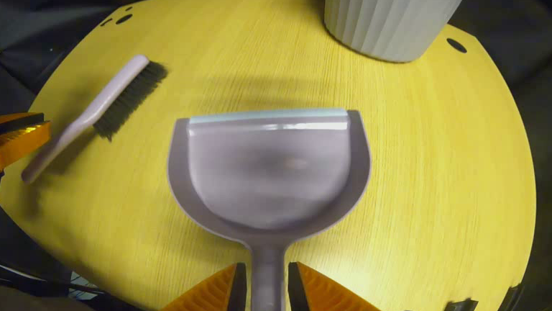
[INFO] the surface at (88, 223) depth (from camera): 21.7 cm
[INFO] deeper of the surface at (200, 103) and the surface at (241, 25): the surface at (241, 25)
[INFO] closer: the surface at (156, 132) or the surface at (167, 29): the surface at (156, 132)
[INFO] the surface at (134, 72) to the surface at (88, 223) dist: 23.3 cm
